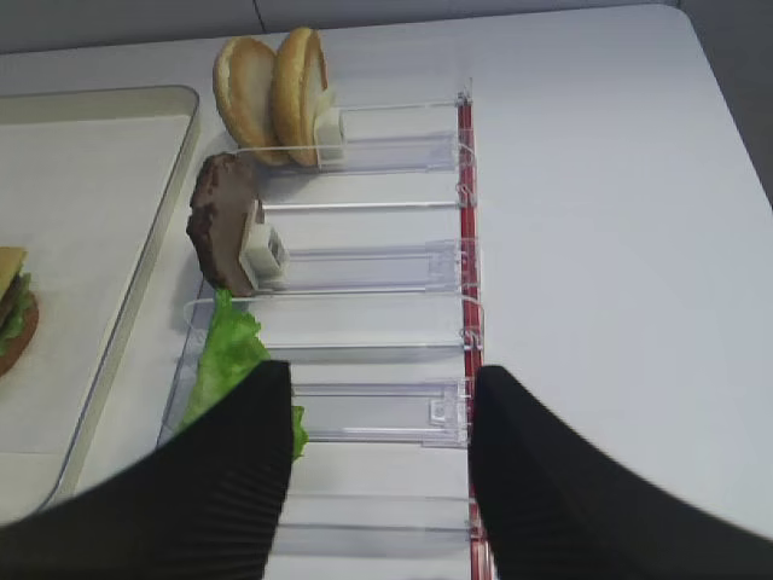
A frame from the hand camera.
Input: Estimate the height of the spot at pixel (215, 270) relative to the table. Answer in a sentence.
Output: Relative to the table, the height of the spot at pixel (215, 270) is 6.1 cm.
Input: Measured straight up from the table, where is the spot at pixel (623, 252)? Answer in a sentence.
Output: Measured up from the table, the spot at pixel (623, 252) is at 0.0 cm.
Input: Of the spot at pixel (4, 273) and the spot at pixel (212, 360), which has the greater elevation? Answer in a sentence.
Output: Of the spot at pixel (4, 273) and the spot at pixel (212, 360), the spot at pixel (212, 360) is higher.
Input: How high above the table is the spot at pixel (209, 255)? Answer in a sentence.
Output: Relative to the table, the height of the spot at pixel (209, 255) is 7.2 cm.
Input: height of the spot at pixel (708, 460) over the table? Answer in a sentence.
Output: Measured up from the table, the spot at pixel (708, 460) is at 0.0 cm.
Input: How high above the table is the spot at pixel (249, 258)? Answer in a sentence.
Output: Relative to the table, the height of the spot at pixel (249, 258) is 3.6 cm.
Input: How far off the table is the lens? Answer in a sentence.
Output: The lens's height over the table is 32.5 cm.
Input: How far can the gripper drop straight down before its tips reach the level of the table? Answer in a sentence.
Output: To bring its tips level with the table, the hand must descend 21.1 cm.
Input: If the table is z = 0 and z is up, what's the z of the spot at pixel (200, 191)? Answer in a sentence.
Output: Relative to the table, the height of the spot at pixel (200, 191) is 9.1 cm.
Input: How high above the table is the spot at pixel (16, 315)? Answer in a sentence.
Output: Relative to the table, the height of the spot at pixel (16, 315) is 2.5 cm.
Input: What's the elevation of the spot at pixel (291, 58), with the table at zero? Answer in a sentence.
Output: Relative to the table, the height of the spot at pixel (291, 58) is 9.7 cm.
